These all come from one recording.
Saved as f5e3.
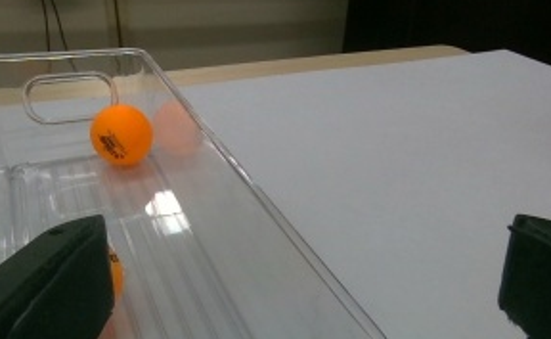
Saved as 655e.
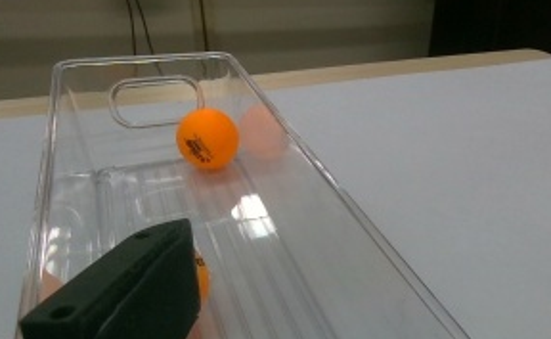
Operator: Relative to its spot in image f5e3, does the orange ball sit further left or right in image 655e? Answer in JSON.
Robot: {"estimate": "right"}
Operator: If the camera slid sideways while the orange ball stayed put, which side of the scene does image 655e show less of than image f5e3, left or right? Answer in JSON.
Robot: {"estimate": "right"}
